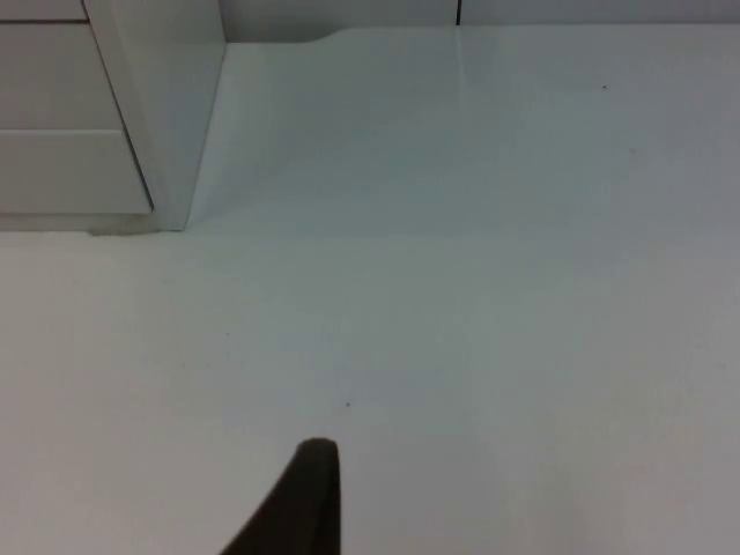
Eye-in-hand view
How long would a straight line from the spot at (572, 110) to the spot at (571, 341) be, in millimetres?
263

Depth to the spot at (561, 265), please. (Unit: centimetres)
51.8

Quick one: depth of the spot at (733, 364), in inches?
18.2

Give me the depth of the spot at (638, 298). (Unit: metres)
0.498

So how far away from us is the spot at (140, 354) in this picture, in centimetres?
47.1

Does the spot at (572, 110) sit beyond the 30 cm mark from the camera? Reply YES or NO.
YES

